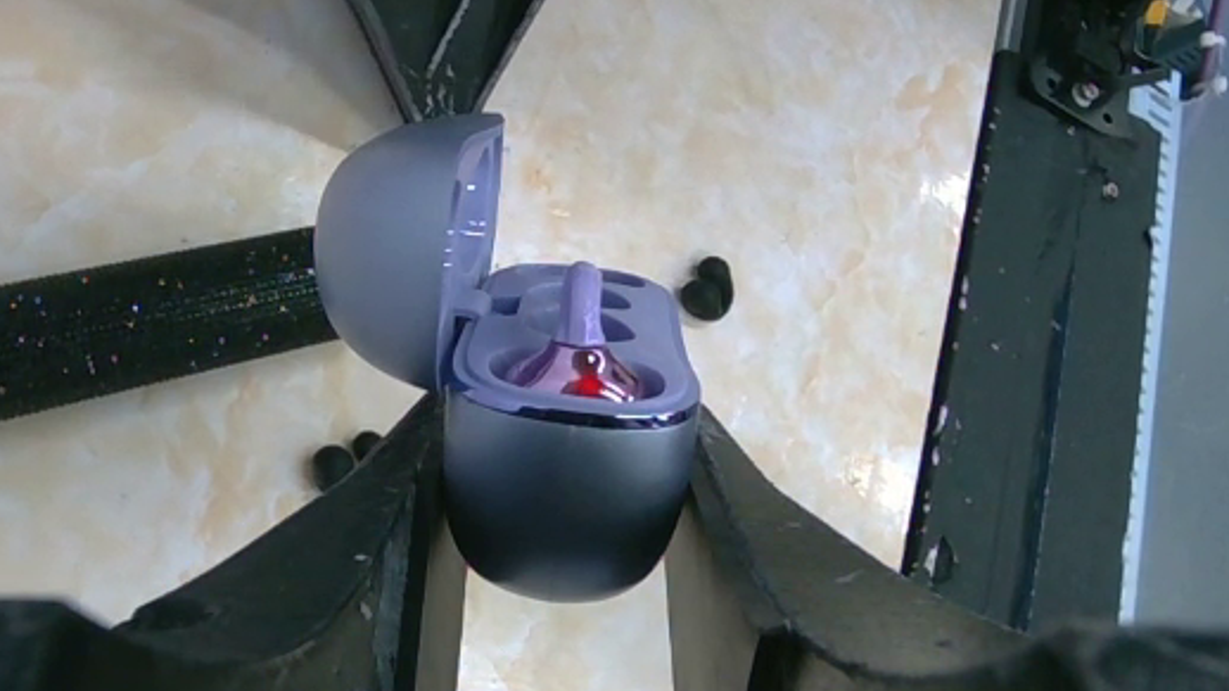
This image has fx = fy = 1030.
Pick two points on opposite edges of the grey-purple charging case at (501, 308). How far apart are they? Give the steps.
True size ~ 5.5 cm
Opposite edges: (399, 128), (649, 570)
Size in the image = sqrt((649 - 399)**2 + (570 - 128)**2) = 508 px
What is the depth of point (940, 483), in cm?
45.2
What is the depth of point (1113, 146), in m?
0.55
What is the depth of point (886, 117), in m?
0.49
